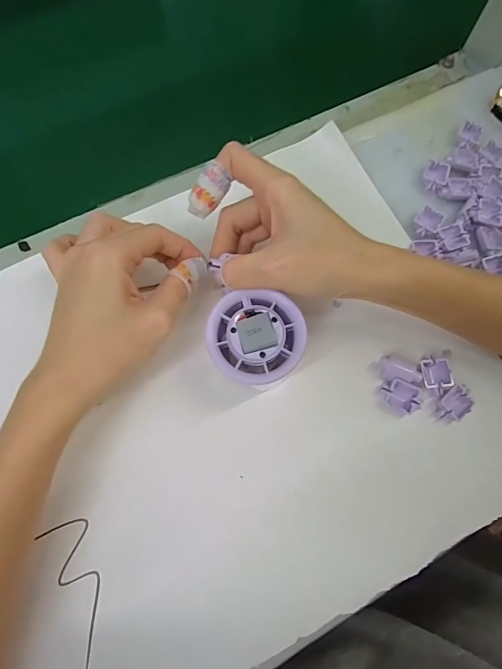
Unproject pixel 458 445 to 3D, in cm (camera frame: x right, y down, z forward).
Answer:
(14.3, 7.6, 25.5)

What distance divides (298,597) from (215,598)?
2.07 inches

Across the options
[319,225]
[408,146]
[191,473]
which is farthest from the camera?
[408,146]

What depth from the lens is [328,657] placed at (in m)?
0.231

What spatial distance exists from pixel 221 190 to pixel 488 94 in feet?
0.918

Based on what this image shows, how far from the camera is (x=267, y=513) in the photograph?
0.837ft

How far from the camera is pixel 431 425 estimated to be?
0.260m

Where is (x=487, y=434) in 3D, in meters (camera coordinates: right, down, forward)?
(0.164, 0.069, 0.258)

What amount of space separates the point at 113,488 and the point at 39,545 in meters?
0.050

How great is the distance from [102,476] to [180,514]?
57 millimetres

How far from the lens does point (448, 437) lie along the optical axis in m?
0.257

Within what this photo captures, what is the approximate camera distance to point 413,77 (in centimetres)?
36.2

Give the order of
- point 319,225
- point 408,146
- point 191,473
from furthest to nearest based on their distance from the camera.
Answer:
1. point 408,146
2. point 191,473
3. point 319,225

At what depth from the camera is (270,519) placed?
254 mm

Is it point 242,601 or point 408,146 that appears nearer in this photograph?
point 242,601

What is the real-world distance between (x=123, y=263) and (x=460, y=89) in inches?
13.64

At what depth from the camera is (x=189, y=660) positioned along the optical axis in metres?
0.221

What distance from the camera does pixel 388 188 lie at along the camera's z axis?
31.4cm

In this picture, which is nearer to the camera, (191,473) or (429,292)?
(429,292)

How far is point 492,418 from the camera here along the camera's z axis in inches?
10.29

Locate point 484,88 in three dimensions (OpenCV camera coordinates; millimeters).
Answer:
(207, -218, 343)

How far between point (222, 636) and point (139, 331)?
0.628 ft

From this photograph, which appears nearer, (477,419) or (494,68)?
(477,419)
